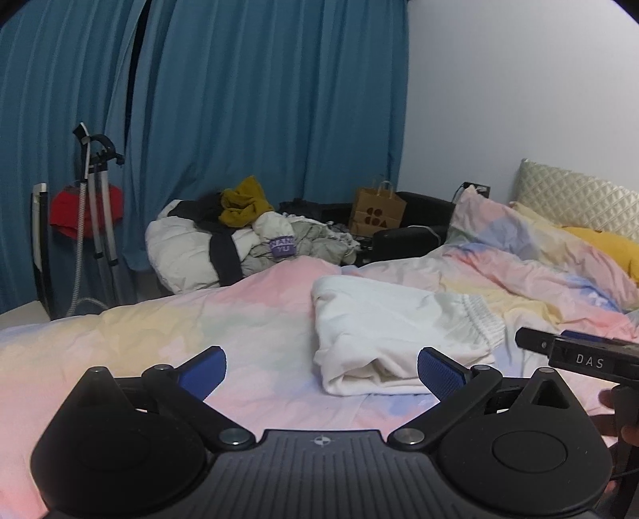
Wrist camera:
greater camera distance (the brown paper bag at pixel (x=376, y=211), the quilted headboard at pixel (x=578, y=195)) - The brown paper bag
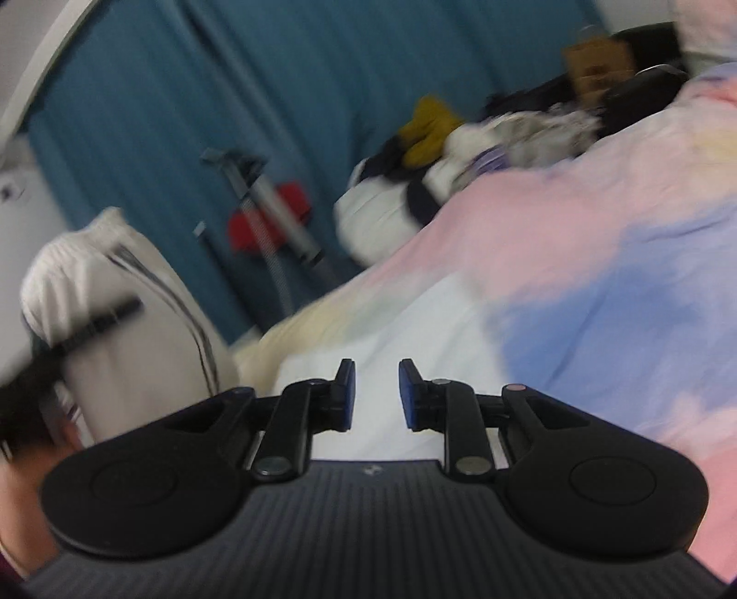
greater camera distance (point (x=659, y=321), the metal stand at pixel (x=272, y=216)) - The metal stand at pixel (x=272, y=216)
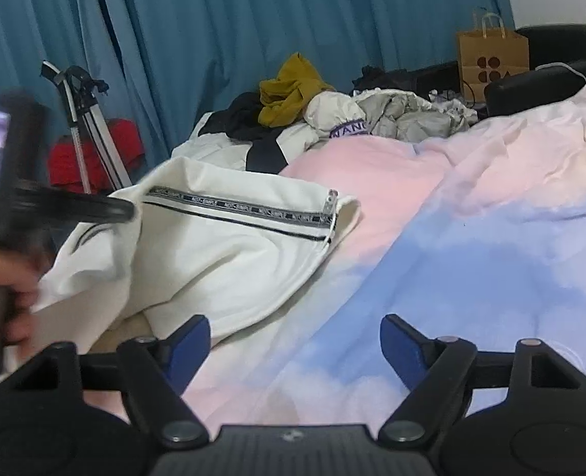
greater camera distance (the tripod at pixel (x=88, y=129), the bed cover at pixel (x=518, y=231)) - The tripod
